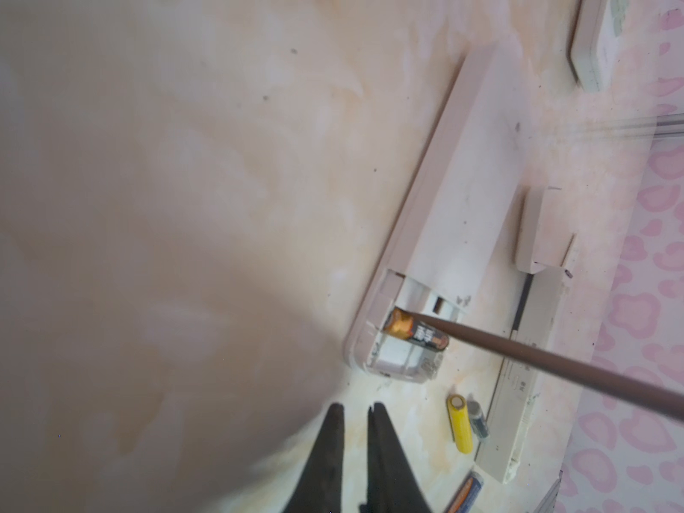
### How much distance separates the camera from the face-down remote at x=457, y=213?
Around 10 cm

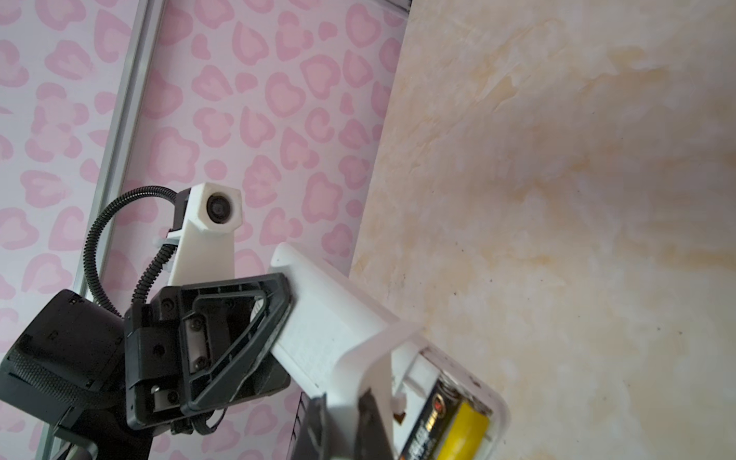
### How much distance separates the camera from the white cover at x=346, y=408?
Around 8 cm

